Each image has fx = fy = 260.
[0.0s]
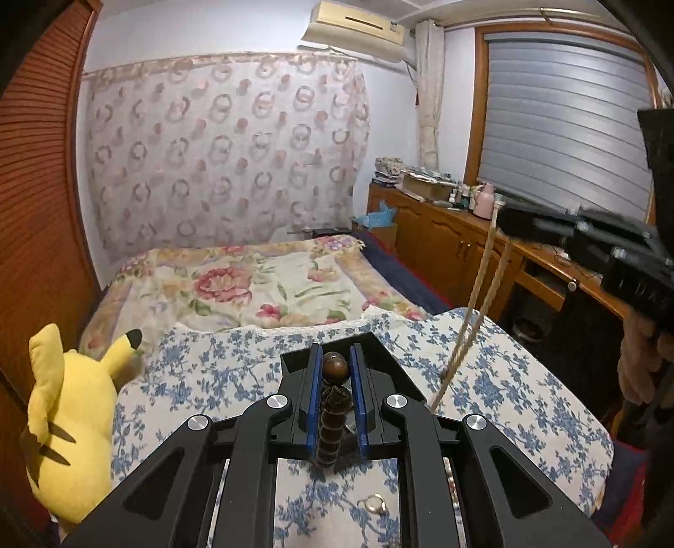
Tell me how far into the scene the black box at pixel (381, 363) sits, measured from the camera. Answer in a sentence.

It's roughly 1.1ft from the lens.

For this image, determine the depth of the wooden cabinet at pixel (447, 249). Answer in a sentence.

It's 5.2ft away.

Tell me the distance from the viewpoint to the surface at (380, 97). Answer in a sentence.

I'd say 5.9ft.

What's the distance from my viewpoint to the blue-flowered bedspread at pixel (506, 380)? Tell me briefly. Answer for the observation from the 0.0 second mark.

Around 1.1ft.

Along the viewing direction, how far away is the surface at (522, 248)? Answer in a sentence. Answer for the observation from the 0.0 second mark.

I'd estimate 3.6ft.

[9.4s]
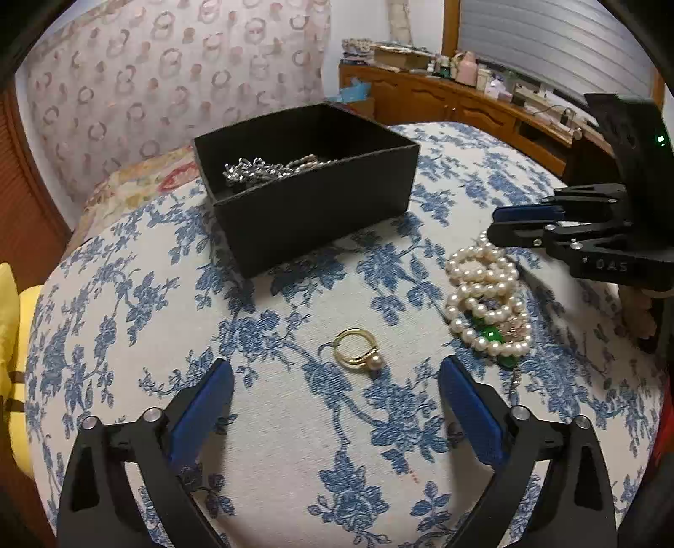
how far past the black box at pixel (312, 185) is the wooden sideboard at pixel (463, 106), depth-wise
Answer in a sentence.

The wooden sideboard at pixel (463, 106) is farther by 2.9ft.

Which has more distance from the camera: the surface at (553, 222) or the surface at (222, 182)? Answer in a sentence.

I think the surface at (222, 182).

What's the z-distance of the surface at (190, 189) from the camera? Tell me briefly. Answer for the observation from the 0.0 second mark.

Roughly 5.3ft.

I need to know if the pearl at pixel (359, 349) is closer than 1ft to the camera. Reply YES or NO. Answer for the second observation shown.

YES

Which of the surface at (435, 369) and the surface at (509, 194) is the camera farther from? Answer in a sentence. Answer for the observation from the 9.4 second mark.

The surface at (509, 194) is further away.

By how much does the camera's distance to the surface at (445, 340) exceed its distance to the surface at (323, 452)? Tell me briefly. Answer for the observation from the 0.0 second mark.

About 1.0ft further away.

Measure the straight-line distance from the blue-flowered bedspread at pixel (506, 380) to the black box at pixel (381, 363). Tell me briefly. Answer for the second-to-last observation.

Close to 0.7ft.

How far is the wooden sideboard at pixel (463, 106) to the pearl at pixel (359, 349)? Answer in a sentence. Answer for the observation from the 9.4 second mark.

I'd say 4.9ft.

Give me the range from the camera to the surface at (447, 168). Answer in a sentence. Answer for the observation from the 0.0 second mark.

I'd estimate 6.2ft.

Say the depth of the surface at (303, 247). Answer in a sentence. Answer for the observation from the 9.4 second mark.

It's roughly 0.5ft from the lens.

